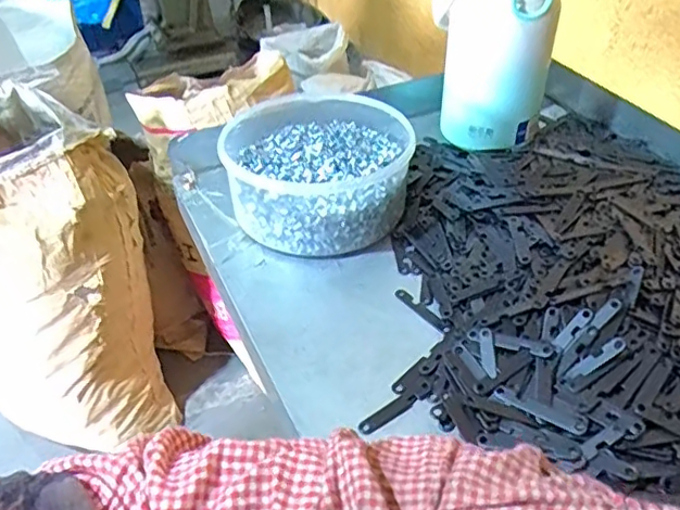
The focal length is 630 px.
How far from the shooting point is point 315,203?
0.468 m

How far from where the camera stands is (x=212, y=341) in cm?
152.0

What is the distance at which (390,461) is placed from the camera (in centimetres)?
27.1

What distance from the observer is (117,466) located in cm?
26.4

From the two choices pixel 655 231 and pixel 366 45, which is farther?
pixel 366 45

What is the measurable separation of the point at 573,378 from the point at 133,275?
3.390ft

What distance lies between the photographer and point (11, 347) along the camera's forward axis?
1.170m

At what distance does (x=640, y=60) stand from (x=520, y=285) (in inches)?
49.63

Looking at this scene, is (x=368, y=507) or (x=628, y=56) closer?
(x=368, y=507)

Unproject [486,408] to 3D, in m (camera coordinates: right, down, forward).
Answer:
(0.083, 0.087, 0.360)

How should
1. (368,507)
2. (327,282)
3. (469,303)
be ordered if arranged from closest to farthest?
1. (368,507)
2. (469,303)
3. (327,282)

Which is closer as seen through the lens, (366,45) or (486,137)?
(486,137)

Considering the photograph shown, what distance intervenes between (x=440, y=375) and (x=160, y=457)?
0.182m

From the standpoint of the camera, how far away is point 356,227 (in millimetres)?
474

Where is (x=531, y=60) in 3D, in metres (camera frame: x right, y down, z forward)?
(0.163, -0.166, 0.539)

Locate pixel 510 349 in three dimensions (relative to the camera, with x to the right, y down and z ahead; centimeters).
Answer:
(10.2, 5.7, 38.0)

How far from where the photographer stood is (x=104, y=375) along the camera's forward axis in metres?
1.234

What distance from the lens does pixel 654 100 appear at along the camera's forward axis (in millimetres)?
1454

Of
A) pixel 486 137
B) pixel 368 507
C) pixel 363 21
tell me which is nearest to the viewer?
pixel 368 507

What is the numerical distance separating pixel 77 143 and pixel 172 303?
0.497 m

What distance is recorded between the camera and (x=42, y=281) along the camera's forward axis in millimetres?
1108

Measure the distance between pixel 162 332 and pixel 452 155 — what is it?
1096 millimetres

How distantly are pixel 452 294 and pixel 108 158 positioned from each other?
1.000 m
